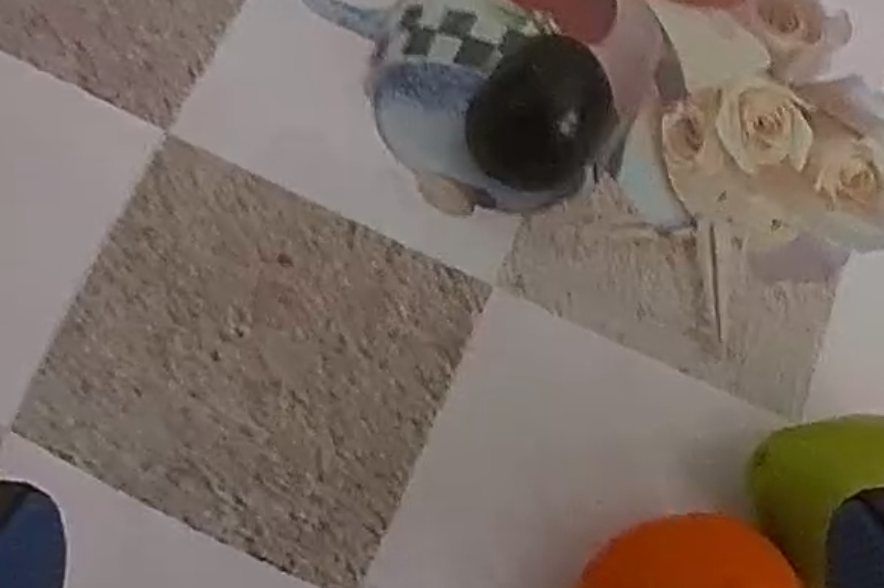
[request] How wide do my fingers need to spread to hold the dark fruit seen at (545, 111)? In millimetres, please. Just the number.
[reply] 24
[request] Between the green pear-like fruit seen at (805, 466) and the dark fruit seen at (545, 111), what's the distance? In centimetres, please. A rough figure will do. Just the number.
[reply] 7
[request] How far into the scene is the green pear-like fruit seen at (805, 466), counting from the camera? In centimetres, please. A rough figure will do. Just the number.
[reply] 14
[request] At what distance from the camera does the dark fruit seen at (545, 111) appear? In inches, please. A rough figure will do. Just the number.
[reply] 6
